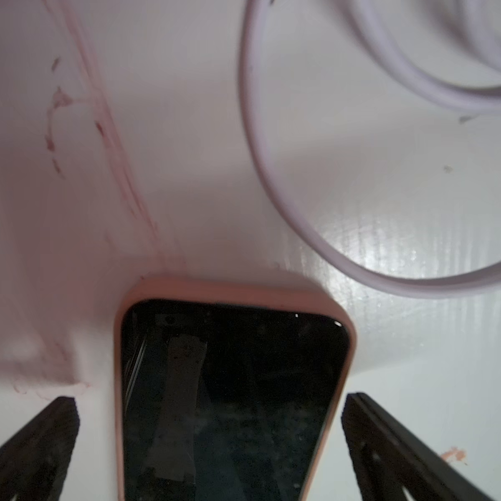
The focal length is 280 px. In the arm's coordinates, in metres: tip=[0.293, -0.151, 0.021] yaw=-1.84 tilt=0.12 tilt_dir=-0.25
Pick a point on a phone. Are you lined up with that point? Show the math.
Phone: pixel (231, 390)
Where the gripper would land: (211, 404)
Offset right in the picture ≈ 0.007 m
Offset up in the picture ≈ 0.006 m
Picture right, in the arm's axes = (cos(yaw), sin(yaw)) = (cos(-1.84), sin(-1.84)) = (-0.266, -0.964)
Picture up, in the arm's axes = (-sin(yaw), cos(yaw)) = (0.964, -0.266)
Move = offset right * picture right + offset up * picture up = 0.007 * (-0.266, -0.964) + 0.006 * (0.964, -0.266) = (0.004, -0.008) m
Goal = tip + move = (0.293, -0.151) + (0.004, -0.008) = (0.297, -0.159) m
Length of the move = sqrt(0.004^2 + (-0.008)^2) = 0.009 m
Lined up (within 0.02 m)? 0.009 < 0.02, so yes
